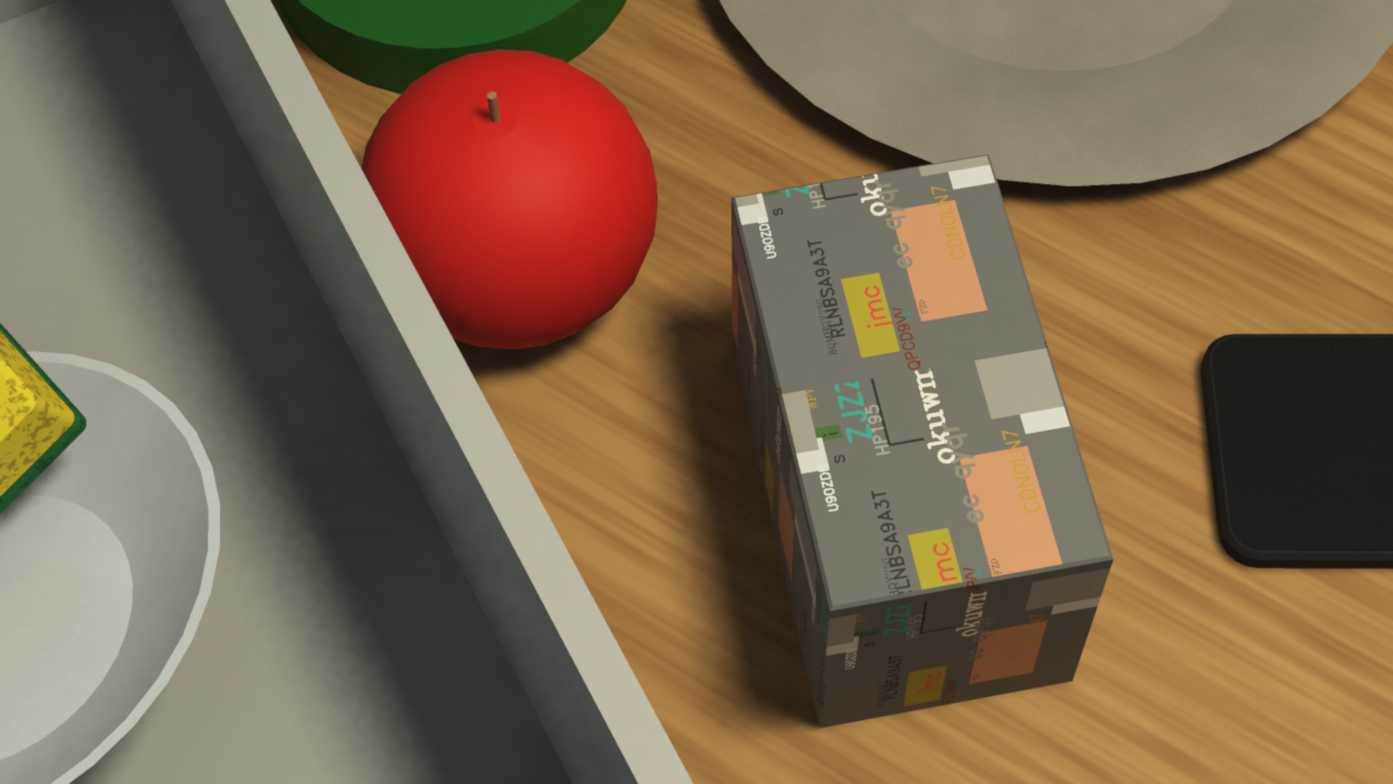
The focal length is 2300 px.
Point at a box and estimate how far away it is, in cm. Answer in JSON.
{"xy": [912, 441], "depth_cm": 54.3}
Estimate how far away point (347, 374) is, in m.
0.638
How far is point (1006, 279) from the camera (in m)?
0.565
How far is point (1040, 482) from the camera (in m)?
0.538
